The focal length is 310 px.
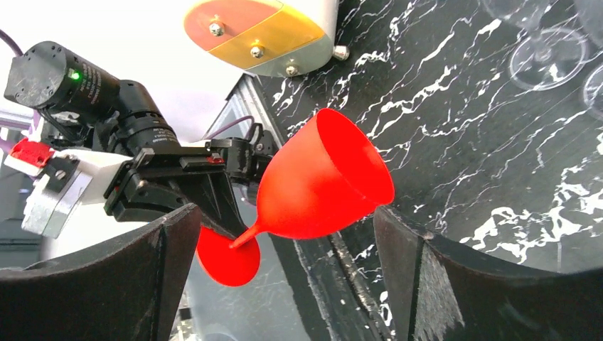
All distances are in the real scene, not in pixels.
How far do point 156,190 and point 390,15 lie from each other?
0.44m

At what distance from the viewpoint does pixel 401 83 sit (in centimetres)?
45.8

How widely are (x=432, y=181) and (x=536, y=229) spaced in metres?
0.12

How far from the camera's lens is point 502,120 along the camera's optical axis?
0.35 m

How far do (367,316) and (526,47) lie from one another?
0.40 metres

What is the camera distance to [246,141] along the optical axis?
0.56 meters

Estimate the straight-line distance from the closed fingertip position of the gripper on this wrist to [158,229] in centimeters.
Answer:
6.0

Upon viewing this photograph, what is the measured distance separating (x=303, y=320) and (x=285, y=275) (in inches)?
3.38

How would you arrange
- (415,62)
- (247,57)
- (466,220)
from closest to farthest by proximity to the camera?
(466,220), (415,62), (247,57)

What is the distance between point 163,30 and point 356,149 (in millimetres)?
573

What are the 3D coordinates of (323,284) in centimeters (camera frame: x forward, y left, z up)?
(50.6, -3.6, -18.2)

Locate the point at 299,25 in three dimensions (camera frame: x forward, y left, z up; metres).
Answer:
(0.432, 0.004, 0.208)

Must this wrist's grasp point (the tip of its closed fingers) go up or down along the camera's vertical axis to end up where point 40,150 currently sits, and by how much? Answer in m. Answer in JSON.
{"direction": "up", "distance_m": 0.033}

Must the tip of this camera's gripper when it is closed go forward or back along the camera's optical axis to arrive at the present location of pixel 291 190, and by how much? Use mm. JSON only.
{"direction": "forward", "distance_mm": 59}

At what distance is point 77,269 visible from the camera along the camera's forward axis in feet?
0.23

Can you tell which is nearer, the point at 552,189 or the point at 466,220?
the point at 552,189

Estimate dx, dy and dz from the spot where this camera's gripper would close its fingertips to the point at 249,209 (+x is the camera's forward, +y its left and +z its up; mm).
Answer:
(534, 107, -61)

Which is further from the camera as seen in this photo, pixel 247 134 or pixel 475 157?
pixel 247 134

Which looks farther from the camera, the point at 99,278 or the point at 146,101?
the point at 146,101

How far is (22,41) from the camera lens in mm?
550

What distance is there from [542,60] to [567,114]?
0.07 metres

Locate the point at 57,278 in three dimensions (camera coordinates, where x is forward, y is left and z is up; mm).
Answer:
(62, 50, -21)

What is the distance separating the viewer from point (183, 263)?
127mm

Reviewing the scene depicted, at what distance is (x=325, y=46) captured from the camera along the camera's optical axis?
48.3cm

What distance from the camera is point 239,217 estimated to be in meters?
0.32

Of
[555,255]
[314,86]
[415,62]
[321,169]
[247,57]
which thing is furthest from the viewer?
[314,86]

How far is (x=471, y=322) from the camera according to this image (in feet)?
0.22
